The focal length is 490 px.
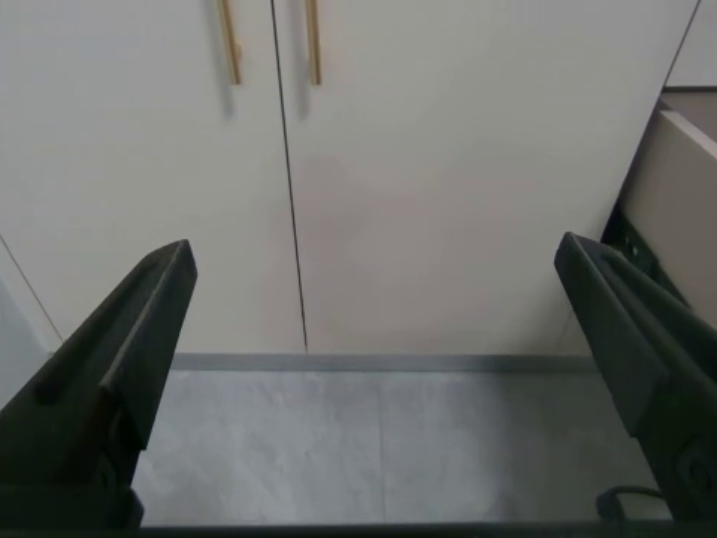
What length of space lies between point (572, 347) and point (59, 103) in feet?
2.474

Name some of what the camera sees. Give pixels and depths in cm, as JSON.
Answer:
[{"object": "grey floor", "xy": [374, 434], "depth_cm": 76.9}]

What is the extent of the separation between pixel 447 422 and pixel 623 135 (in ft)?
1.589

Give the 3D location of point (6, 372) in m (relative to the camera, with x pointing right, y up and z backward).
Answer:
(-0.489, -0.145, -0.659)

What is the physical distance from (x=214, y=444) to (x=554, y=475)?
1.697 ft

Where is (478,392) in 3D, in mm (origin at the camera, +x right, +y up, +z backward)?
(201, -206, -822)

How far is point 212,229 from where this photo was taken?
60.7 cm

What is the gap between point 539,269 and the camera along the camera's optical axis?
2.159 feet

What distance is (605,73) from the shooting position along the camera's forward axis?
49.0cm

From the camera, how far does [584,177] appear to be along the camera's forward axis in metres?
0.566

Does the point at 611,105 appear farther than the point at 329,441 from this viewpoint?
No

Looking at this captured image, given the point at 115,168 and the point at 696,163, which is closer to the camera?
the point at 696,163

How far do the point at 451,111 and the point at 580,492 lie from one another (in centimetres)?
57.1

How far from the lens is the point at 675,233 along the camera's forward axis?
50.7 cm

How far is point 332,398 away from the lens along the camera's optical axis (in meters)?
0.812

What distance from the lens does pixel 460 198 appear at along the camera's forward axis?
583mm

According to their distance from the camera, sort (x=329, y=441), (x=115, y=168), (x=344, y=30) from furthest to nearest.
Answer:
(x=329, y=441)
(x=115, y=168)
(x=344, y=30)

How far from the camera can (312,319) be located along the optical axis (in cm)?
71.3
